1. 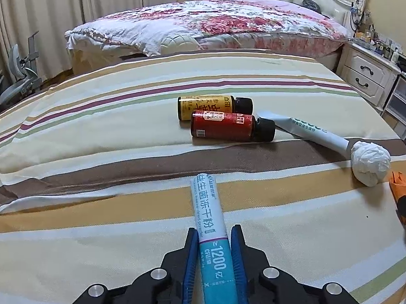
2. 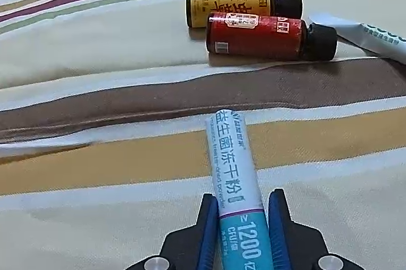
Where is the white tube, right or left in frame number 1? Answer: Right.
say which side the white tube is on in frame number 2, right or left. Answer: Right.
